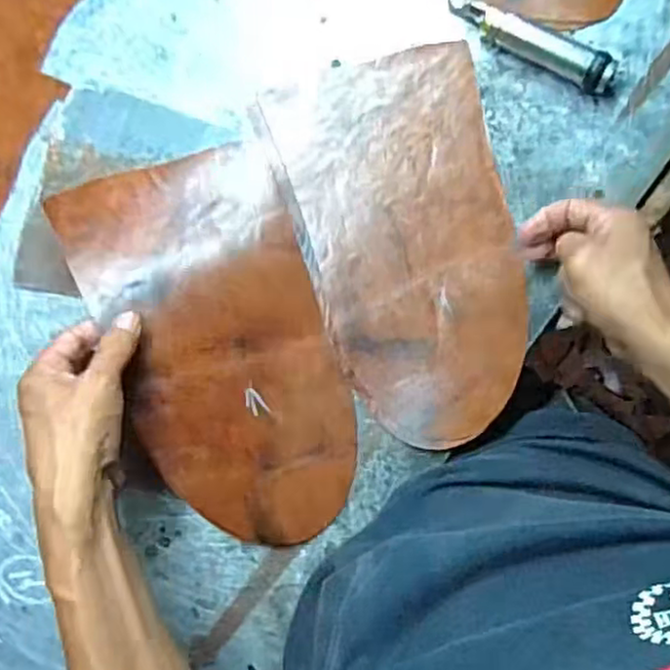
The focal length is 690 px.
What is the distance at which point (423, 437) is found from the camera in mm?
501

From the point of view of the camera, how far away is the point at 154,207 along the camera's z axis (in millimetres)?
514

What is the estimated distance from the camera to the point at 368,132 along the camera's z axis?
1.780 ft

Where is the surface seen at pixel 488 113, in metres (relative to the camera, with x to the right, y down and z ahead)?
(0.121, -0.170, 0.539)

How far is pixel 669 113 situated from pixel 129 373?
1.446 feet

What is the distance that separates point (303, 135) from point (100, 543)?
0.332 metres

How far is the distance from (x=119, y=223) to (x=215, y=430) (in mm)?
160

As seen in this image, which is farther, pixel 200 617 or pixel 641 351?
pixel 200 617

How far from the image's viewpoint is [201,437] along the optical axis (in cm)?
48.5

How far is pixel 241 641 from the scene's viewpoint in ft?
1.601

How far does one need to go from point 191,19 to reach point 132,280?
229mm

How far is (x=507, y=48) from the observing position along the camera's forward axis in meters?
0.538

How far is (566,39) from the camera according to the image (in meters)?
0.529

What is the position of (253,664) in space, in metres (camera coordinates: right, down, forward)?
(-0.057, 0.236, 0.483)

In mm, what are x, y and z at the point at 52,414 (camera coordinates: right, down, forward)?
(-163, 48, 413)

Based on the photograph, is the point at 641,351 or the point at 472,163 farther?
the point at 472,163

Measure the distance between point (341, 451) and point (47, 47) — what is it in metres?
0.393

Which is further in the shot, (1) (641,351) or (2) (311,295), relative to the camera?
(2) (311,295)

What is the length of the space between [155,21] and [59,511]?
0.391 meters

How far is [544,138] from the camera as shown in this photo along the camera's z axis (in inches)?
20.84

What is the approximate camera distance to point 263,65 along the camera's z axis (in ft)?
1.851
